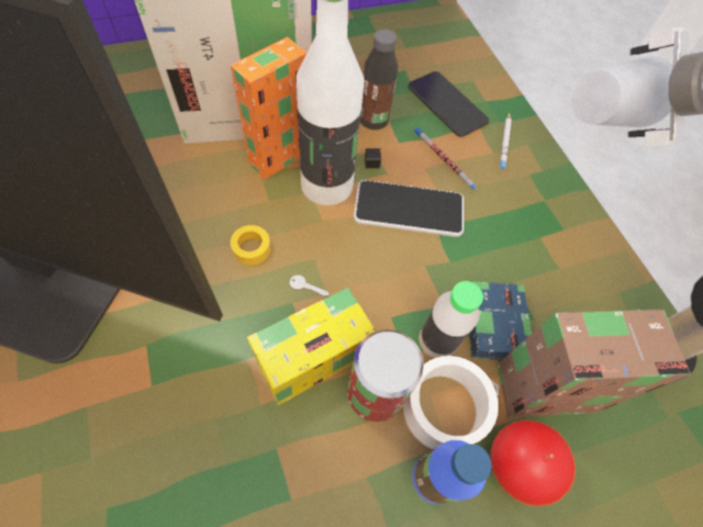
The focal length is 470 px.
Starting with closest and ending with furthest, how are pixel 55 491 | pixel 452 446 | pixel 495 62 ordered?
1. pixel 452 446
2. pixel 55 491
3. pixel 495 62

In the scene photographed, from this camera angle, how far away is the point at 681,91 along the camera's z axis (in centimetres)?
52.2

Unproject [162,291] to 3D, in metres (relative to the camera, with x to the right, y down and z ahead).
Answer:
(-0.184, 0.027, 0.454)

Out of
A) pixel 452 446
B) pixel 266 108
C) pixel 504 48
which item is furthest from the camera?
pixel 504 48

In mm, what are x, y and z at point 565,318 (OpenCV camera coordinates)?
(194, 50, 424)

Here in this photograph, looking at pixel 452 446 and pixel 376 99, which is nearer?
pixel 452 446

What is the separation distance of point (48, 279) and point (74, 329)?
0.265 ft

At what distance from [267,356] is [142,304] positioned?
0.203 m

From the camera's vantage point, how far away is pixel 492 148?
2.441 feet

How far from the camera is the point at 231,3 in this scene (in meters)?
0.534

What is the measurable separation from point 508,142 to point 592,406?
16.51 inches

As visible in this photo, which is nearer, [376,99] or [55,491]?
[55,491]

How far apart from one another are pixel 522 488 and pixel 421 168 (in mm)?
451

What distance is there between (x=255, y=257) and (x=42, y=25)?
41.0 centimetres

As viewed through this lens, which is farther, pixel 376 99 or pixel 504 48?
pixel 504 48

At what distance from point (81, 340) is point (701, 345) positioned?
68.3cm

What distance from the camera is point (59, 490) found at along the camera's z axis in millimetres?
475

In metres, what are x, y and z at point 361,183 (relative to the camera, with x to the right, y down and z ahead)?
(0.015, -0.116, 0.682)

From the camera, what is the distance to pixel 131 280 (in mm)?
454

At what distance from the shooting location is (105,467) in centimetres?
48.7

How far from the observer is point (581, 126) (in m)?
1.697

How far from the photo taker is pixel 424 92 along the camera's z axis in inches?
30.91

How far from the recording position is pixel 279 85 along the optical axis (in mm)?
570
